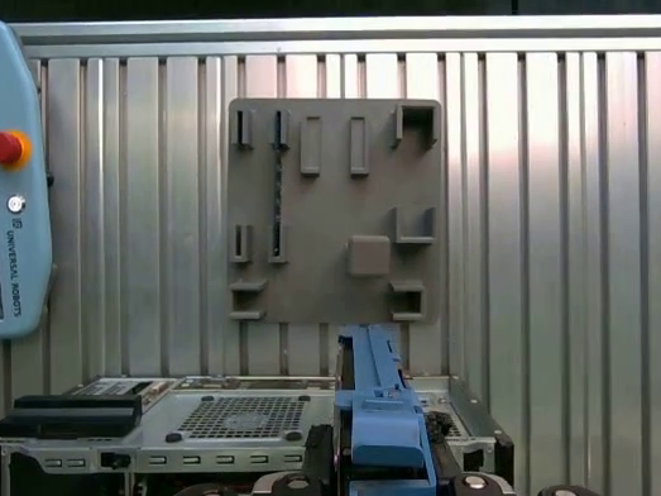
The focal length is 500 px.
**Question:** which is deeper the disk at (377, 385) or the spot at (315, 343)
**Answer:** the spot at (315, 343)

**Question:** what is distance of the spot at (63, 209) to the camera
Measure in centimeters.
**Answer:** about 50.2 centimeters

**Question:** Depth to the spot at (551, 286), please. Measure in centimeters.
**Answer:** about 48.7 centimeters

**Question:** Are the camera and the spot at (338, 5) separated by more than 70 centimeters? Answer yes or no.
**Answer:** yes

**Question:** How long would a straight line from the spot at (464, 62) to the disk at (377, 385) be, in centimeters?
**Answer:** about 40.8 centimeters

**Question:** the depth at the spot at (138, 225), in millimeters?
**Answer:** about 499 millimeters

